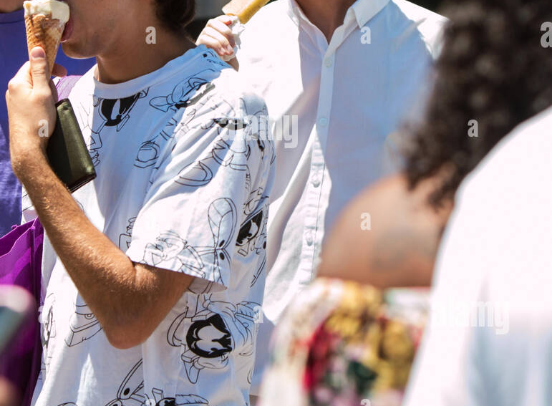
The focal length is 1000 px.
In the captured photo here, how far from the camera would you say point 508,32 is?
3.54 feet

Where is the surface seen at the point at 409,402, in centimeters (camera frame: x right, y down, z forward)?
(12, 18, 92)

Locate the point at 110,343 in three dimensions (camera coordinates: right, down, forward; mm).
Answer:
(-331, 280, 2010)

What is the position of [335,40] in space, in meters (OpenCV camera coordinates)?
(0.18, -0.50, 3.08)

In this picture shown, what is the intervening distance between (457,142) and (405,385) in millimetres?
273

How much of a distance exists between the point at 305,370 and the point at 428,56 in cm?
214

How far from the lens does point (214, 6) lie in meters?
4.78

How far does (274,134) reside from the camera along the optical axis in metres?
3.05

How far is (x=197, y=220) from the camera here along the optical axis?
79.5 inches

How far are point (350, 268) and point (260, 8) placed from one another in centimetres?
208

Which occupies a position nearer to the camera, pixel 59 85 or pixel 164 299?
pixel 164 299

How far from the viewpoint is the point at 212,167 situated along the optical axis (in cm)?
207

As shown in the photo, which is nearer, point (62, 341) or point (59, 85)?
point (62, 341)

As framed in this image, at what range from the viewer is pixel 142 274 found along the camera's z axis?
77.9 inches

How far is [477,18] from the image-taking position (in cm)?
110

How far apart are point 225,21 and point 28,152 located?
941mm

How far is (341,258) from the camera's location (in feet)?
3.61

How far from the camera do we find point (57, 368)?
6.95ft

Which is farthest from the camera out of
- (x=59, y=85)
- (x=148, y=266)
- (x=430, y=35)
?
(x=430, y=35)

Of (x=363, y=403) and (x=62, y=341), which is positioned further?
(x=62, y=341)

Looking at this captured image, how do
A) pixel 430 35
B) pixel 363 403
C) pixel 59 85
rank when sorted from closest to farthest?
pixel 363 403 < pixel 59 85 < pixel 430 35

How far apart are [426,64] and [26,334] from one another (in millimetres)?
1505

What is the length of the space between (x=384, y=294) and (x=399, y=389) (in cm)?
11
